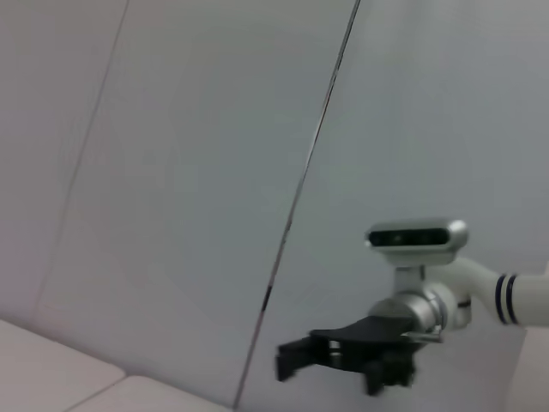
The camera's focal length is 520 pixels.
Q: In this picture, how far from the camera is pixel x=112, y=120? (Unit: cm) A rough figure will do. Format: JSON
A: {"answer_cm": 85}
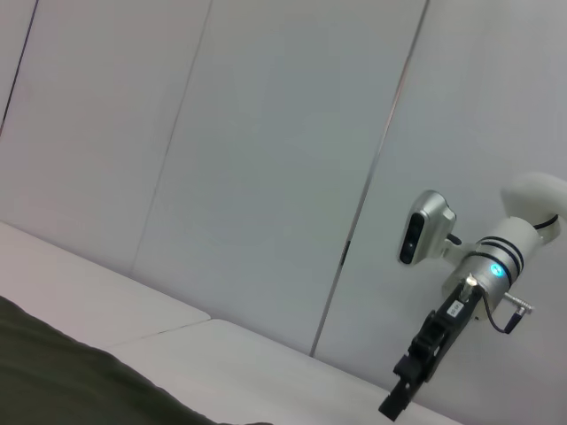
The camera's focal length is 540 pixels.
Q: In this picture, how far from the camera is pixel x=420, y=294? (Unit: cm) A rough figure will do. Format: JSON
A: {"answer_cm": 81}
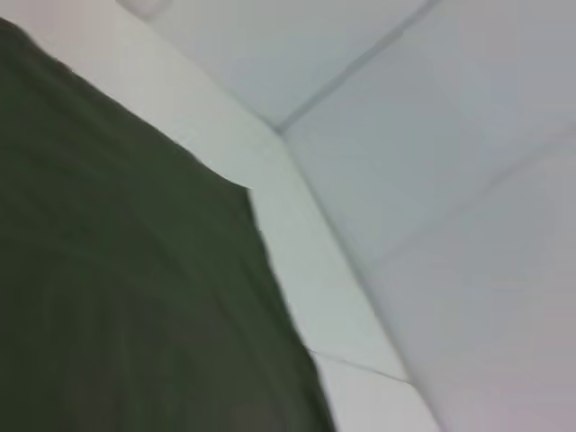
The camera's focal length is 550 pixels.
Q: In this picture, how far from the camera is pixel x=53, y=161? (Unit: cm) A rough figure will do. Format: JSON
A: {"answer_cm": 40}
